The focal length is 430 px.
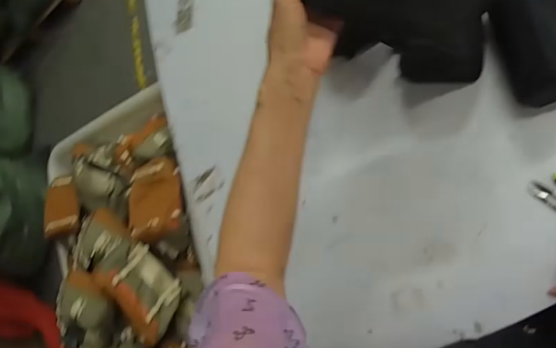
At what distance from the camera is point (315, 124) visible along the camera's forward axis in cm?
77.0

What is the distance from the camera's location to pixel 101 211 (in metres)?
1.082

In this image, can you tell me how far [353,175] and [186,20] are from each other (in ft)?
1.831

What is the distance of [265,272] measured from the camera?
41.3cm

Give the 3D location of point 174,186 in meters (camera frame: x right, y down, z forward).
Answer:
(-0.253, 0.031, 1.010)

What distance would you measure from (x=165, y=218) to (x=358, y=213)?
1.586 ft

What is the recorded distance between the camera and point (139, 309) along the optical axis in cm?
89.1

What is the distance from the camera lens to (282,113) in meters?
0.386

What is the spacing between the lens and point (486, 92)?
0.630 meters

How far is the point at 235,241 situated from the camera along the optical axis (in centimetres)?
41.6

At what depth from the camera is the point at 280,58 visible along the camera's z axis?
1.216 ft

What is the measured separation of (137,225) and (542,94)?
0.910 meters

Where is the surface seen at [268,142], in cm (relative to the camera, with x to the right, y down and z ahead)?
(-0.9, -2.8, 39.2)

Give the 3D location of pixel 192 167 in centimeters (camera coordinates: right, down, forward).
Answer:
(-19.0, -1.1, 92.9)

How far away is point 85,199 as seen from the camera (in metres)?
1.107

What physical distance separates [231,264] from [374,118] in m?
0.412
